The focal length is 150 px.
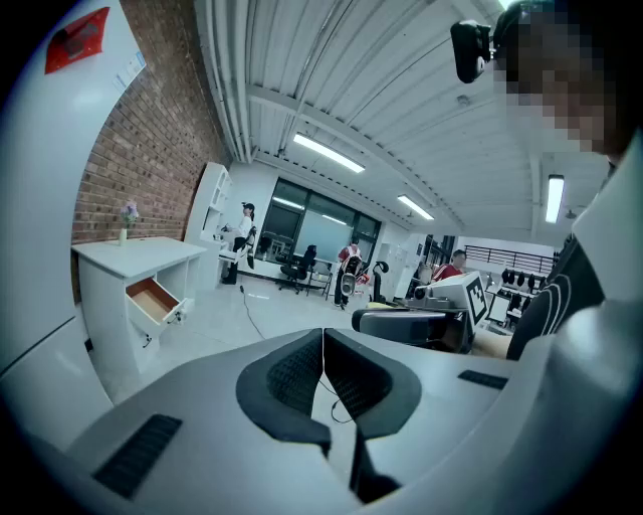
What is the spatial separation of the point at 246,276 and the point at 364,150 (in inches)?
145.95

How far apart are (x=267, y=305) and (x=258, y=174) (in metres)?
3.15

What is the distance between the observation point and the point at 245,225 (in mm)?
2741

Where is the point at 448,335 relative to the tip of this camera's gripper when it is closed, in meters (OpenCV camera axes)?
(0.136, 0.038, 0.021)

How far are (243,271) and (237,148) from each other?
2.83 meters

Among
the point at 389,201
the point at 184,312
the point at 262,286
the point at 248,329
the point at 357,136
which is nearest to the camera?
the point at 184,312

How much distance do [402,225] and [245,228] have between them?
4.96 metres

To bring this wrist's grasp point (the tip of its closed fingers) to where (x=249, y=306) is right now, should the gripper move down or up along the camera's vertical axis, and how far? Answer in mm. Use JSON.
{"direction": "down", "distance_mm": 761}

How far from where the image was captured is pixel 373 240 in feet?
17.12

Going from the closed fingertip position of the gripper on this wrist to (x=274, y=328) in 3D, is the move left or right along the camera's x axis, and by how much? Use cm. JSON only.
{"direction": "left", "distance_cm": 63.6}

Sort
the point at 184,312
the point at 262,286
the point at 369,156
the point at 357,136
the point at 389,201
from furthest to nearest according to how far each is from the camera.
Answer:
the point at 389,201 > the point at 262,286 > the point at 369,156 > the point at 357,136 > the point at 184,312

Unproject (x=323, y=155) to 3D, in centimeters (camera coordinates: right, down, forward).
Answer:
(2.3, -216.3, 294.6)

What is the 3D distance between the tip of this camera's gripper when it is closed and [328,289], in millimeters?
3741

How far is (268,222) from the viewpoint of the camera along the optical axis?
3.95 meters

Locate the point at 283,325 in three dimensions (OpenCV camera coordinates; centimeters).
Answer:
(-53.7, 99.3, 199.3)

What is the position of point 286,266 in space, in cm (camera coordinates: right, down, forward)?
(-93.6, 29.3, 397.5)

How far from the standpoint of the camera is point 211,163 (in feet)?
6.20

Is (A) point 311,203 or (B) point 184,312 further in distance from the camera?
(A) point 311,203

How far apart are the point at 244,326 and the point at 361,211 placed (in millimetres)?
4628

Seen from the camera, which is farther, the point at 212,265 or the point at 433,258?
the point at 433,258

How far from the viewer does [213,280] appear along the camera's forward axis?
2.16 metres

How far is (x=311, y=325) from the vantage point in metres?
2.23

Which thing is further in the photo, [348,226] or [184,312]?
[348,226]

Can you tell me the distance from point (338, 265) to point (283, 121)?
3.50 meters

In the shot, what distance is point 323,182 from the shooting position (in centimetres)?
394.8

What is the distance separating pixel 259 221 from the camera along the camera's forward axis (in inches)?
142.32

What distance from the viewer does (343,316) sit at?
2890 millimetres
